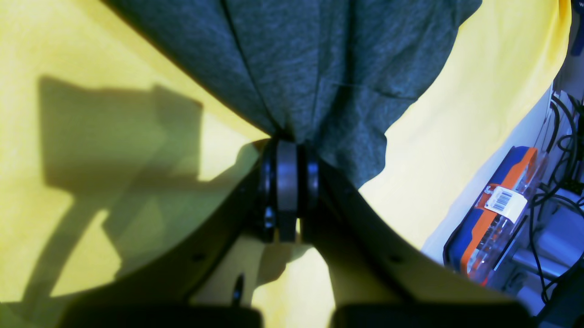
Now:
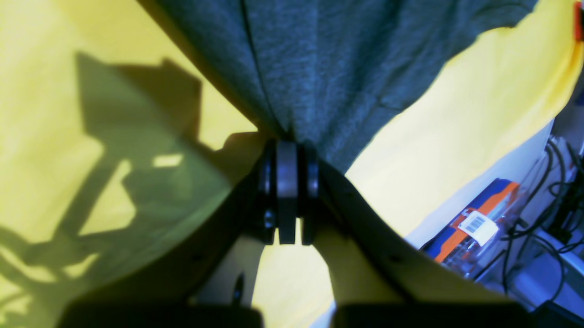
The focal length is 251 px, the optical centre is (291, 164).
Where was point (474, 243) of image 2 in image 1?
[506, 221]
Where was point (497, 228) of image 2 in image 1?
[526, 201]
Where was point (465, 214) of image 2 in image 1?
[489, 191]
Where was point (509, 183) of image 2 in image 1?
[527, 150]
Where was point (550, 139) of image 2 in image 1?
[553, 95]
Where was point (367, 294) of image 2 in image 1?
on the gripper
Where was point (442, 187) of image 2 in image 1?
[463, 170]
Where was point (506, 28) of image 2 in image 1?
out of view
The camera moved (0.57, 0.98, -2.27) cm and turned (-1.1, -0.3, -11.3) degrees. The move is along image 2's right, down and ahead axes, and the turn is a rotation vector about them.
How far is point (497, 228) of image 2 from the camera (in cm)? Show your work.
Match in image 1: (526, 201)
Lens distortion: small
With the camera's turn undone = (526, 201) rotated by (1.1, 0.3, 11.3) degrees = (516, 242)
Disparity in x = 516 − 497 = 19 px
Pixels from centre = 516 − 291 = 225 px
Depth = (focal length × move right − pixels from centre × move ahead) / disparity = (251 × 0.57 − 225 × (-2.27)) / 19 = (143.07 − (-510.75)) / 19 = 653.82 / 19 = 34.4 cm
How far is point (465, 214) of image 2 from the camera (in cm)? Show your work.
Match in image 1: (489, 191)
Lens distortion: small
With the camera's turn undone = (489, 191) rotated by (1.1, 0.3, 11.3) degrees = (482, 225)
Disparity in x = 482 − 465 = 17 px
Pixels from centre = 482 − 291 = 191 px
Depth = (focal length × move right − pixels from centre × move ahead) / disparity = (251 × 0.57 − 191 × (-2.27)) / 17 = (143.07 − (-433.57)) / 17 = 576.64 / 17 = 33.9 cm
